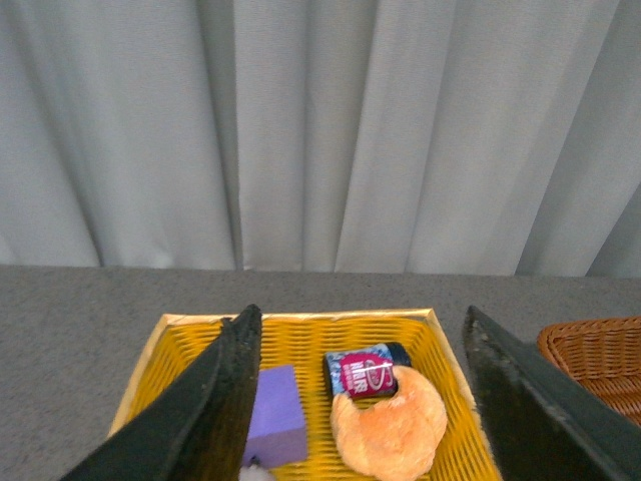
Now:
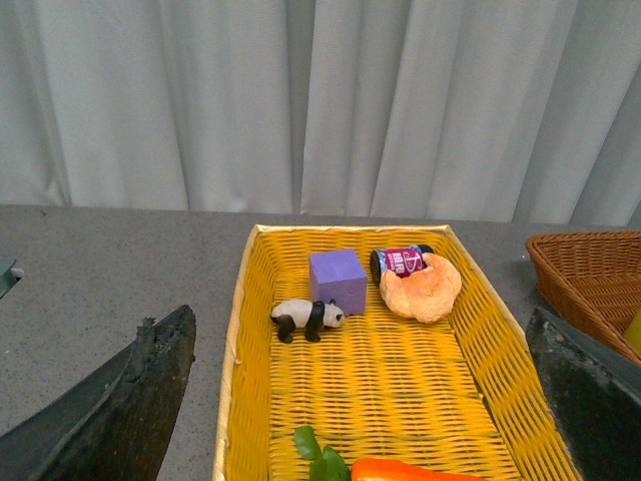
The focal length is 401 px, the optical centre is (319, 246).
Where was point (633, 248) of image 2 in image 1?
out of view
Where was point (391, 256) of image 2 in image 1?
[348, 368]
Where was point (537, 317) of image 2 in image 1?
on the gripper
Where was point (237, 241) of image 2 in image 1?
[153, 318]
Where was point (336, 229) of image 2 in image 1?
[276, 319]
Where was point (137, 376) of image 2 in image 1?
on the gripper
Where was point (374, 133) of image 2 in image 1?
[335, 172]
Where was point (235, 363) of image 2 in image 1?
out of view
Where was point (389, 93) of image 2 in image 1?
[353, 120]
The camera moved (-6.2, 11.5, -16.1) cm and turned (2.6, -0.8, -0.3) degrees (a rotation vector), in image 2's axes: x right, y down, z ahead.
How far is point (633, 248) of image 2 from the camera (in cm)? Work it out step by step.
Match in image 1: out of view, so can't triangulate
Depth by eye: about 58.4 cm
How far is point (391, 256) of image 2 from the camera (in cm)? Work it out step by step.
Match in image 1: (348, 368)
Lens distortion: small
With the camera's turn undone = (348, 368) rotated by (-2.6, 0.8, 0.3) degrees = (353, 388)
Parallax in y = 388 - 256 = 132 px
Pixels from centre = 388 - 246 = 142 px
Depth = (focal length * move down - pixels from centre * move ahead) / parallax = (401 * 11.5 - 142 * (-16.1)) / 132 = (4611.5 - (-2286.2)) / 132 = 6897.7 / 132 = 52.3 cm
